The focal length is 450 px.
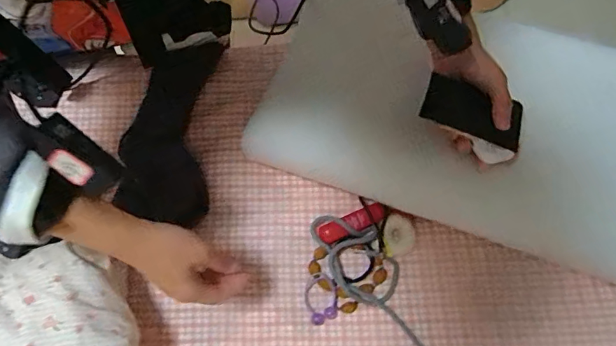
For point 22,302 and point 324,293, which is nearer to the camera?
point 22,302

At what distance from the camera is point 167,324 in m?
0.54

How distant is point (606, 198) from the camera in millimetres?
527

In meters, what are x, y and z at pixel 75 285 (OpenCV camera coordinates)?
(-0.238, 0.115, 0.457)

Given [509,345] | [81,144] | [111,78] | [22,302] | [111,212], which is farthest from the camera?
[111,78]

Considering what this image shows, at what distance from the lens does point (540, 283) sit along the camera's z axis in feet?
1.77

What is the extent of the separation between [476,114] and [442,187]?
15.5 cm

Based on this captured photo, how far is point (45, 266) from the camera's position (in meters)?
0.47

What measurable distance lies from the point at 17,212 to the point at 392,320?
0.41 meters

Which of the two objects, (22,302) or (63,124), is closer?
(63,124)

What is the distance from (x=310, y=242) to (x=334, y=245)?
33 millimetres

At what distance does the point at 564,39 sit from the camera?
0.59 meters

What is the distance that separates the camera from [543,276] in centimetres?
54.0

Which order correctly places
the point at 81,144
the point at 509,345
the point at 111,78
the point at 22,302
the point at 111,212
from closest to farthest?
the point at 81,144
the point at 111,212
the point at 22,302
the point at 509,345
the point at 111,78

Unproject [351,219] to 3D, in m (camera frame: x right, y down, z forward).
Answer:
(0.055, 0.059, 0.566)

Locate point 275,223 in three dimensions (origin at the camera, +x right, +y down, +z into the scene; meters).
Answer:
(-0.042, 0.066, 0.580)

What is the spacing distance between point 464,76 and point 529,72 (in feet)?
0.60

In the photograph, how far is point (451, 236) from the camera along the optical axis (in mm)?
568

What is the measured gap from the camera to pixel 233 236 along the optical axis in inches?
22.58

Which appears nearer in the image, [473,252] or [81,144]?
[81,144]

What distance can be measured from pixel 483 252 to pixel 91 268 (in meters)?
0.46

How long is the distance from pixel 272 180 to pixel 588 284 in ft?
1.34

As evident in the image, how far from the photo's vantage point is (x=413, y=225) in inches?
22.76
